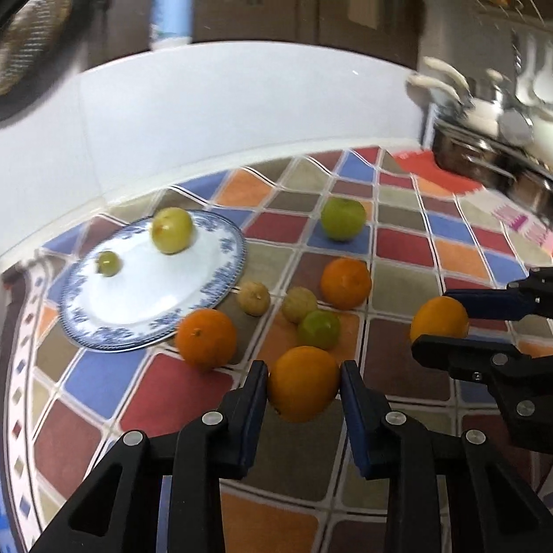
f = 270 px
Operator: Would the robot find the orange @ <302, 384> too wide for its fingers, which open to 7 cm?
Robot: no
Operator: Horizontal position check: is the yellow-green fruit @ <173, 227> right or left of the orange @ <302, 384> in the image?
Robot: left
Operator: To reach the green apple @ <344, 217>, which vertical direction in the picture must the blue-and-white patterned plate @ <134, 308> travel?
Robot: up
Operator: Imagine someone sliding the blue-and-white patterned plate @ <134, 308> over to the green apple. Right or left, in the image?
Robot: right
